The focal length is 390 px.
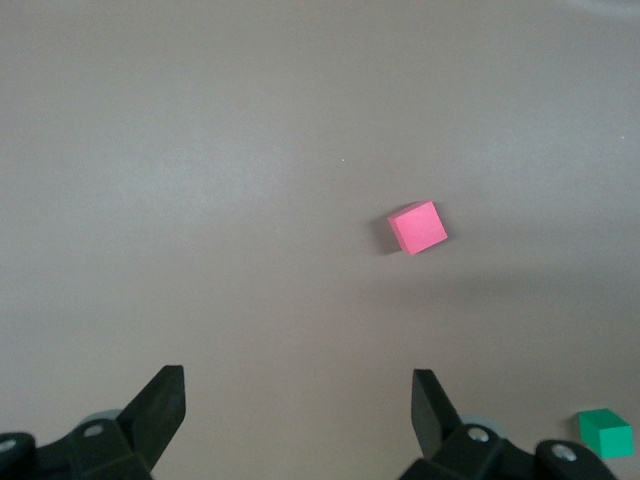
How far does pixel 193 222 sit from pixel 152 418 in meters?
0.52

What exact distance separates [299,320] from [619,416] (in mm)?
561

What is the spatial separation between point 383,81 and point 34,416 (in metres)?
0.80

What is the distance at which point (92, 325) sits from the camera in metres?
0.64

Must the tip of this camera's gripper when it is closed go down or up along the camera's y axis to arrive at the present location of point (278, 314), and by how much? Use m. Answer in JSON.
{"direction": "down", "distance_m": 0.052}

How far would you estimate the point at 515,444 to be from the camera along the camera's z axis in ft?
2.14

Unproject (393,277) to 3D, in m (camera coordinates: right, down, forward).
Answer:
(0.113, 0.053, 0.623)

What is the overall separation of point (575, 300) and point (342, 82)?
1.674 feet

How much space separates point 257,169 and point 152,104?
0.623 ft

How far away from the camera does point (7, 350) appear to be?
0.64 m

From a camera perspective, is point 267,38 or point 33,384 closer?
point 267,38

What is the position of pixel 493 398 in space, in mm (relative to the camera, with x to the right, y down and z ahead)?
(285, 258, 644)

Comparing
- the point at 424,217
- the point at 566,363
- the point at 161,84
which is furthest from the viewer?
the point at 566,363

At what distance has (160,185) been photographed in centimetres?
61.0

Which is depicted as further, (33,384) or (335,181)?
(33,384)

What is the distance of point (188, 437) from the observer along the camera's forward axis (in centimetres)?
65.8

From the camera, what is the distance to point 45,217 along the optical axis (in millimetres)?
616

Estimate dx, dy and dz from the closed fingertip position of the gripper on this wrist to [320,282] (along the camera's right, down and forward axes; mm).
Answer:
(6, -1, 460)

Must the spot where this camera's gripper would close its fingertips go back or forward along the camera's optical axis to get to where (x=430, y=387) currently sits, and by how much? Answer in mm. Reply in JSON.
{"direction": "back", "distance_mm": 32}

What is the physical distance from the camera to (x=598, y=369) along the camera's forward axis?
637mm

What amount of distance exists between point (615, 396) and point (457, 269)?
0.35 m

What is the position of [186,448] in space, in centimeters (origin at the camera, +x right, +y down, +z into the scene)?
(-23.5, 35.1, 66.0)

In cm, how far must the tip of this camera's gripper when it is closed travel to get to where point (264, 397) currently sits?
52.9

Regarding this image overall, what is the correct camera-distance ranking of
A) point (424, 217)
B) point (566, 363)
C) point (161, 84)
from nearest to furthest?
point (424, 217) < point (161, 84) < point (566, 363)

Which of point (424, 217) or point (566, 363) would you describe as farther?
point (566, 363)

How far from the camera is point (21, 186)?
0.61 meters

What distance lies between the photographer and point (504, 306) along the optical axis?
0.63m
